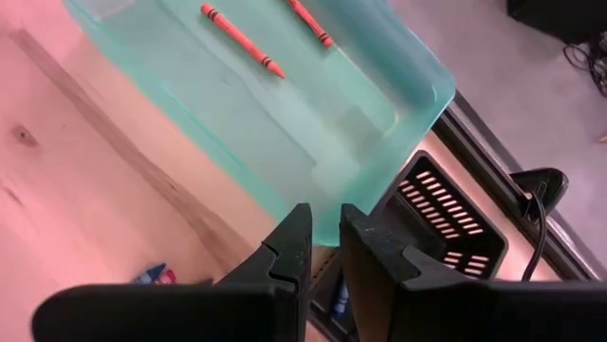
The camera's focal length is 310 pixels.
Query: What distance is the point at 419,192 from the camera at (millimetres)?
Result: 273
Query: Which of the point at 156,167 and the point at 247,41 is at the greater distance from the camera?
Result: point at 247,41
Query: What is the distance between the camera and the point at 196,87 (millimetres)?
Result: 253
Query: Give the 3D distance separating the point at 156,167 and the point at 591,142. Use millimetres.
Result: 2465
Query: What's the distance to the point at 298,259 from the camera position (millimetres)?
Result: 67
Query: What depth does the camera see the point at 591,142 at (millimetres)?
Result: 1841
